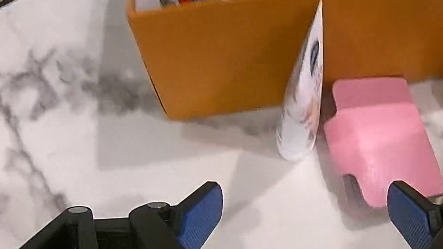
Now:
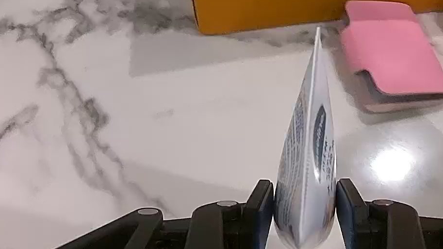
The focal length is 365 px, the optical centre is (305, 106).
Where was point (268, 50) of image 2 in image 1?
[243, 142]
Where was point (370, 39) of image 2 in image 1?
[358, 132]
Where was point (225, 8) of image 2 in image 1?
[194, 98]
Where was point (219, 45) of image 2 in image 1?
[190, 133]
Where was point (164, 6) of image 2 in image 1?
[129, 78]
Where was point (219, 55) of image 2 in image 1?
[190, 146]
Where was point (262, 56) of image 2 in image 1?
[237, 149]
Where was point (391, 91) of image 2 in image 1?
[378, 200]
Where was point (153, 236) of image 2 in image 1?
on the gripper
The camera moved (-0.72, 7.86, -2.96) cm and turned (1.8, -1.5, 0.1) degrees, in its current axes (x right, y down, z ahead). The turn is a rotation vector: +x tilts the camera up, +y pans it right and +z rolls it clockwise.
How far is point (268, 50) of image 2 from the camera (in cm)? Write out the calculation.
Same point in image 1: (243, 142)
Lens distortion: small
Without the rotation = (243, 142) rotated by (-1.8, 1.5, -0.1) degrees = (253, 154)
Disparity in y = 154 - 50 = 104 px
Pixels from centre = 154 - 106 = 48 px
Depth = (focal length · move down - pixels from centre · move ahead) / disparity = (365 · 7.86 - 48 · (-2.96)) / 104 = (2868.9 - (-142.08)) / 104 = 3010.98 / 104 = 29.0 cm
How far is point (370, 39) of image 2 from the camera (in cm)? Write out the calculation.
Same point in image 1: (358, 132)
Lens distortion: small
Without the rotation = (358, 132) rotated by (-1.8, 1.5, -0.1) degrees = (368, 144)
Disparity in y = 144 - 39 = 105 px
Pixels from centre = 144 - 106 = 38 px
Depth = (focal length · move down - pixels from centre · move ahead) / disparity = (365 · 7.86 - 38 · (-2.96)) / 105 = (2868.9 - (-112.48)) / 105 = 2981.38 / 105 = 28.4 cm
